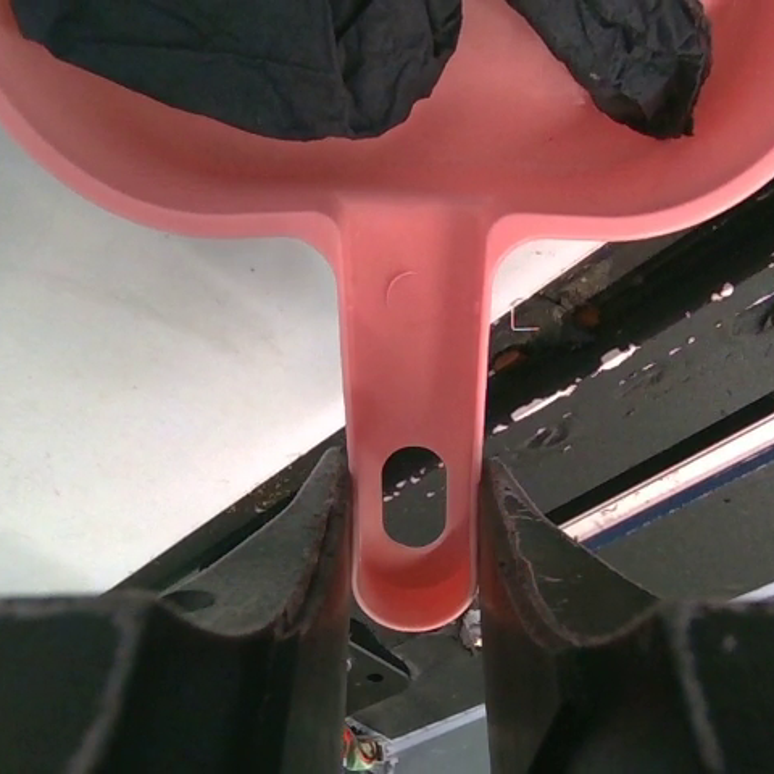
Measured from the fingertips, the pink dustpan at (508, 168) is 0.06 meters away.
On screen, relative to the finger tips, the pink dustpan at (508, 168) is higher.
